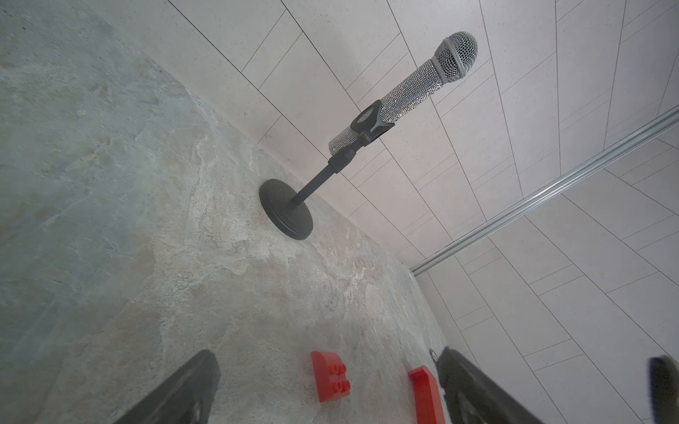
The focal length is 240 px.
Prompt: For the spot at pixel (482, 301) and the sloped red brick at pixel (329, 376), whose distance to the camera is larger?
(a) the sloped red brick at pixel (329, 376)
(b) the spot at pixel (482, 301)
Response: b

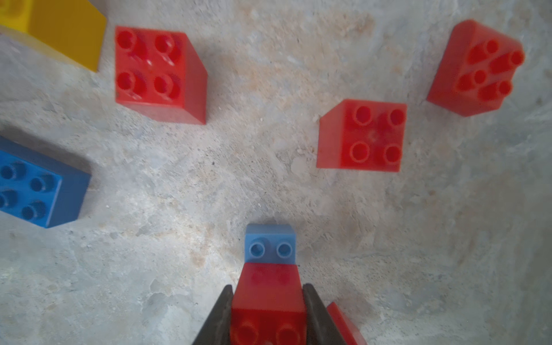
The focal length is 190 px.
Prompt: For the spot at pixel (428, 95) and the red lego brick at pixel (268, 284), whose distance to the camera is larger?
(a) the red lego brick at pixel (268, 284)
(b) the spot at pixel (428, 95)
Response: b

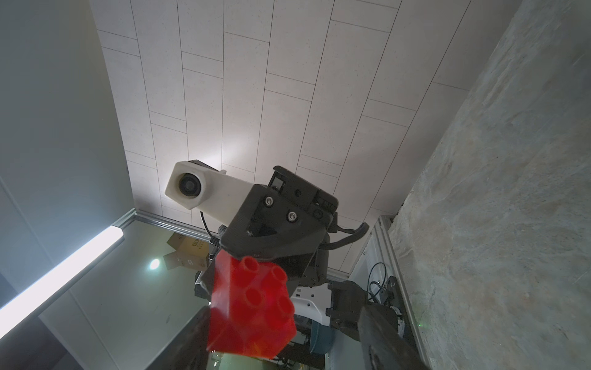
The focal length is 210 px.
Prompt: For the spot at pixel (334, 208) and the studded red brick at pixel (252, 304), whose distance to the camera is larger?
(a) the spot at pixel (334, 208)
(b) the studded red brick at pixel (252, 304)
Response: a

